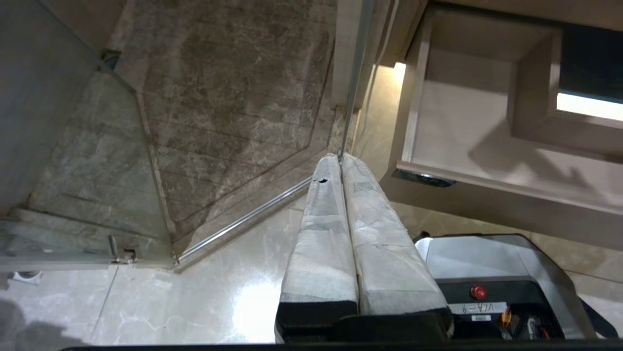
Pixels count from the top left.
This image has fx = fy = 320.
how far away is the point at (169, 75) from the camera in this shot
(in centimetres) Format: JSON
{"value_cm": 91.5}
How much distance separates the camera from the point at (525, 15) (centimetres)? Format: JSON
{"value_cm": 57.5}
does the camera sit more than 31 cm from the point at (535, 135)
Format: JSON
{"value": true}
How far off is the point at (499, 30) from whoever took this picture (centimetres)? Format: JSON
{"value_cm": 59.8}
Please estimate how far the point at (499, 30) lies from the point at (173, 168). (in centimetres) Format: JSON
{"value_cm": 80.8}
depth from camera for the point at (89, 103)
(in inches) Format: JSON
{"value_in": 24.9}
